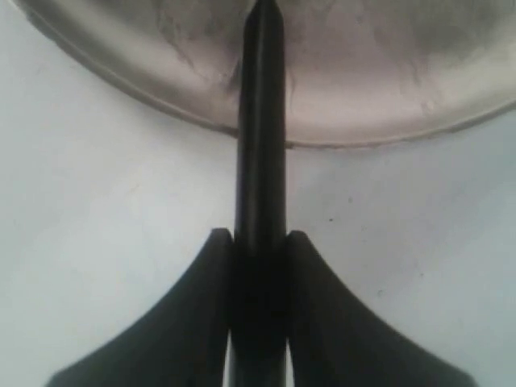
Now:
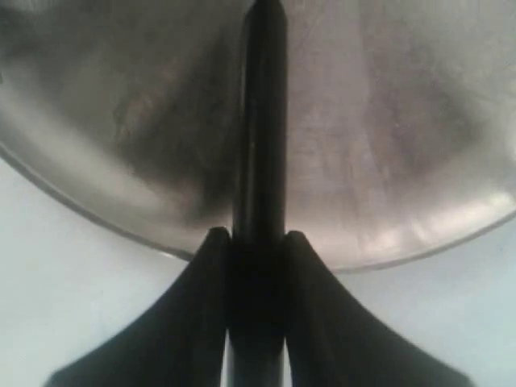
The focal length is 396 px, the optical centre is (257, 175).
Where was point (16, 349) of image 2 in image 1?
[60, 253]
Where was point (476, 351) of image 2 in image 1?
out of view
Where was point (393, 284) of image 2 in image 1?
[433, 149]
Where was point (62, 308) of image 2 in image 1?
[99, 205]
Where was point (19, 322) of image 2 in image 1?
[60, 224]
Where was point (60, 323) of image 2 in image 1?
[98, 222]
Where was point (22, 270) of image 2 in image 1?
[56, 169]
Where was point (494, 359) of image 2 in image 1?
out of view
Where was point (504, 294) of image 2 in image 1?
out of view
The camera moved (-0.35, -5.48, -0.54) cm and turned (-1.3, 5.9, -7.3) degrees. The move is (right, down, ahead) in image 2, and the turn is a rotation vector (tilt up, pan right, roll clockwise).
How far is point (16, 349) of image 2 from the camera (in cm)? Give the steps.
In image 1: (60, 253)
Lens distortion: small
With the camera's turn undone = (60, 253) rotated by (1.3, -5.9, 7.3) degrees = (-1, 218)
Disparity in y = 218 - 349 = -131 px
Pixels from centre = 218 - 175 = 43 px
Depth = (focal length · move down - pixels from centre · move ahead) / disparity = (396 · (-5.48) - 43 · (-0.54)) / (-131) = (-2170.08 - (-23.22)) / (-131) = -2146.86 / (-131) = 16.4 cm
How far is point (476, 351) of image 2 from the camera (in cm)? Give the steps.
In image 1: out of view, so can't triangulate
Depth by eye ≈ 19.4 cm
